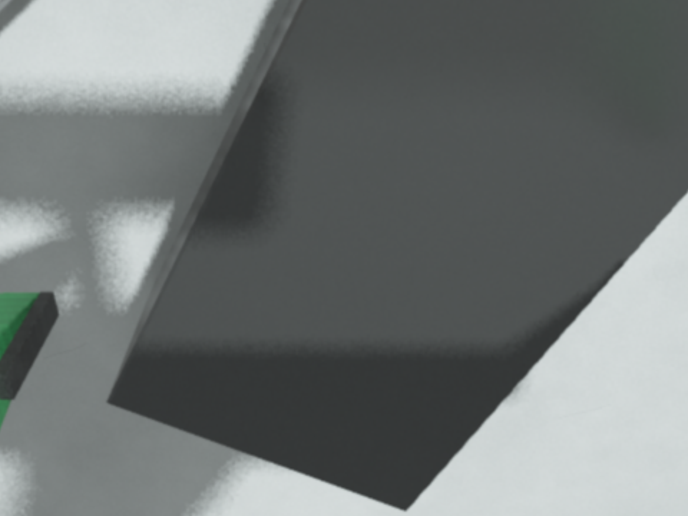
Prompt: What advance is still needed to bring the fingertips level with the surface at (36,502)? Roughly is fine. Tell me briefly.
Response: About 3 in along the axis.

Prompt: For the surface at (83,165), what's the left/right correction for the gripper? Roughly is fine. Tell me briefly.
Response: About 3 in left, I think.

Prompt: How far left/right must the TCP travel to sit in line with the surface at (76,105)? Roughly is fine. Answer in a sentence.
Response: That's 3 in left.

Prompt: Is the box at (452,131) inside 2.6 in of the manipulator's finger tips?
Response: yes

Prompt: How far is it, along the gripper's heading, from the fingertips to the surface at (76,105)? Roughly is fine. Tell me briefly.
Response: Looks like 3 in.

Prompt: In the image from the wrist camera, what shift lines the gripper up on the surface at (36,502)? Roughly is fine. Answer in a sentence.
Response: Shift it 5 in left and 6 in down.

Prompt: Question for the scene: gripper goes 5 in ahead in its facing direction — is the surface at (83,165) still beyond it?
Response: no

